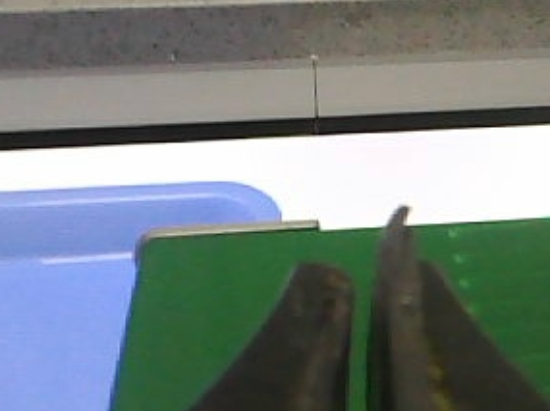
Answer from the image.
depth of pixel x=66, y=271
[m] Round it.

About 0.52 meters

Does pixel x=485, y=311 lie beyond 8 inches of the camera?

Yes

